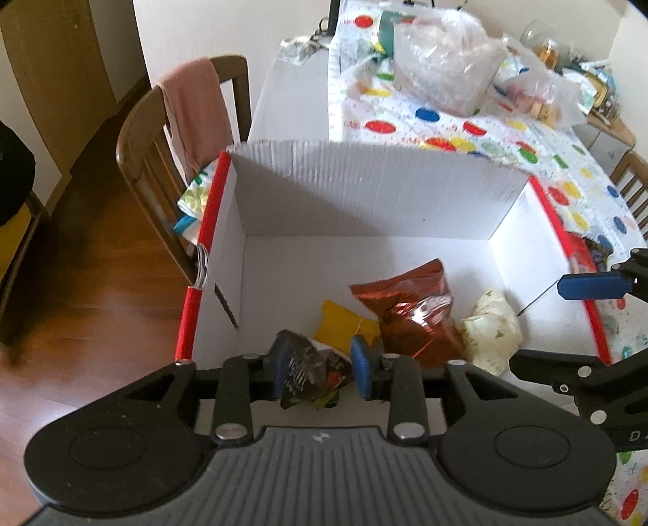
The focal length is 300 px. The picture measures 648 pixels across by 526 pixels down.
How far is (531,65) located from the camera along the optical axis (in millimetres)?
411

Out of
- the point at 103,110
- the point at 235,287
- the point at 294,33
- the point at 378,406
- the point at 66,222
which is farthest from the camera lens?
the point at 103,110

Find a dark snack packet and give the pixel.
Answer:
(301,374)

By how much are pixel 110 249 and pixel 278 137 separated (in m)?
1.173

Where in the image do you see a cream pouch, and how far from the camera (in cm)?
[491,327], 19.2 cm

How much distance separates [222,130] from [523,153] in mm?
618

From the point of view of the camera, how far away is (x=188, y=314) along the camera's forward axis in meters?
0.137

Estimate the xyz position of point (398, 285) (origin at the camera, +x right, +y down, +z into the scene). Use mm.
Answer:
(54, 11, 206)

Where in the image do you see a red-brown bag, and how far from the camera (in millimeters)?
[412, 307], 188 millimeters

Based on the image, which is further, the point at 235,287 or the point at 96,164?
the point at 96,164

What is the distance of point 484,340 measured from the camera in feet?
0.633

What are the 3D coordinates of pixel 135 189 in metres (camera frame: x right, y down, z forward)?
(-0.296, -0.128, 0.405)

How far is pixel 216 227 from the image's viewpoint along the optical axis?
0.575ft

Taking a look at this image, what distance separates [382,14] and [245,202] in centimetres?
64.9

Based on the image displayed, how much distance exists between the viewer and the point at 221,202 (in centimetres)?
18.5

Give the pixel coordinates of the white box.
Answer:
(364, 194)

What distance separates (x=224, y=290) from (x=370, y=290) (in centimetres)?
9.9

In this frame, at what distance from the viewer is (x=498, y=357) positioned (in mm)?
191

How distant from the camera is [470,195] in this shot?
248 mm

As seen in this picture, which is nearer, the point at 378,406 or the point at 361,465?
the point at 361,465

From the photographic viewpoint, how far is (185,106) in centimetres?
49.7
